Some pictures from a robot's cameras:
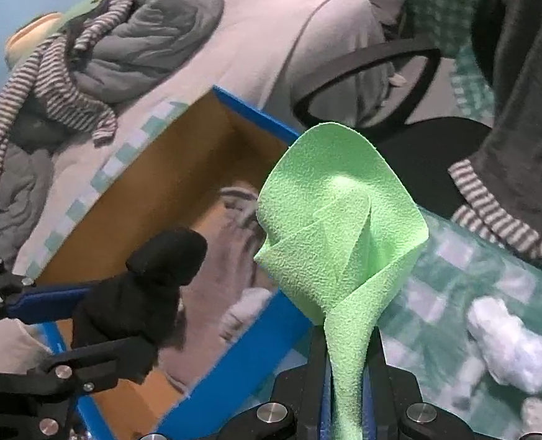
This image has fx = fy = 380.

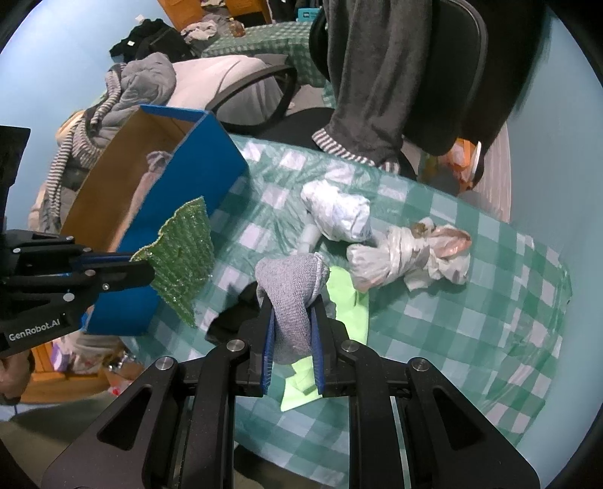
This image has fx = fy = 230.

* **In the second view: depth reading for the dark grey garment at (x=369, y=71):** 39 cm.
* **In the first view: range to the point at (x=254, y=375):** 31 cm.
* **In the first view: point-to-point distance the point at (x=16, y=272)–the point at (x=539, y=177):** 131 cm.
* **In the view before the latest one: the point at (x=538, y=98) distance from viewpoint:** 45 cm.
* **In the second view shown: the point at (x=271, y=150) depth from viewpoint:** 32 cm.
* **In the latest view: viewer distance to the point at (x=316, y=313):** 10 cm.
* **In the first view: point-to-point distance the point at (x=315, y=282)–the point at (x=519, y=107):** 58 cm.
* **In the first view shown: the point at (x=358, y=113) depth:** 130 cm.
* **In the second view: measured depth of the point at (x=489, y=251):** 21 cm.
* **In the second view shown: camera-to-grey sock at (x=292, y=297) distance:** 10 cm.
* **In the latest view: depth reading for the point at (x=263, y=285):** 12 cm.
